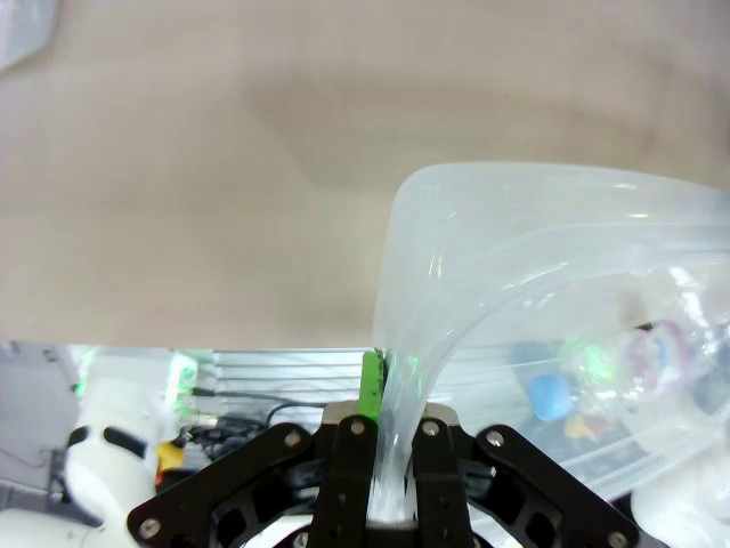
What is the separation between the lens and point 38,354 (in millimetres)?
1449

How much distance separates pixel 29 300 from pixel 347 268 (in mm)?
325

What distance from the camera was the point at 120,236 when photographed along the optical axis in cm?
30.3

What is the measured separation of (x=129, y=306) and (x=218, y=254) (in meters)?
0.108

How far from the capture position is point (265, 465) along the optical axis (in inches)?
3.75

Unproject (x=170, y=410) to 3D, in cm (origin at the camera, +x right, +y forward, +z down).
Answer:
(-26.3, 49.9, 17.6)

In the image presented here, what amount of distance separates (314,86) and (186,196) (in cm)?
12.8

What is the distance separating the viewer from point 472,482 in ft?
0.346

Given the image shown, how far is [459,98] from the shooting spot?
287 mm

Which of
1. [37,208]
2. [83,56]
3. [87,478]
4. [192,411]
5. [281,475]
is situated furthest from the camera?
[192,411]

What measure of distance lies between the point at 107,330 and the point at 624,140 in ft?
1.756

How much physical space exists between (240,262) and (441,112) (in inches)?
7.96

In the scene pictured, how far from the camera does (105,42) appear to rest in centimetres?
21.6

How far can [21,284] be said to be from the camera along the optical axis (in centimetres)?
30.4

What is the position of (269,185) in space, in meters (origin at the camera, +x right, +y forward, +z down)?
(-0.072, 0.303, -0.072)

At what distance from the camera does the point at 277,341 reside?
392 mm

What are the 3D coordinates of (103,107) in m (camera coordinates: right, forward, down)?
(-0.192, 0.242, -0.126)

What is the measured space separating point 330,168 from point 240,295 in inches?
5.45

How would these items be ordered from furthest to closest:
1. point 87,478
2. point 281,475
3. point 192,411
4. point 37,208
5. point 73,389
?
point 73,389, point 192,411, point 87,478, point 37,208, point 281,475

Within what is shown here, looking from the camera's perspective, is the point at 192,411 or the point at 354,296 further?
the point at 192,411

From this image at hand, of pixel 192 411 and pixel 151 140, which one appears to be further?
pixel 192 411

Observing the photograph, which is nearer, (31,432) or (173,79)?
(173,79)

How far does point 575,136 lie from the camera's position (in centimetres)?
31.7
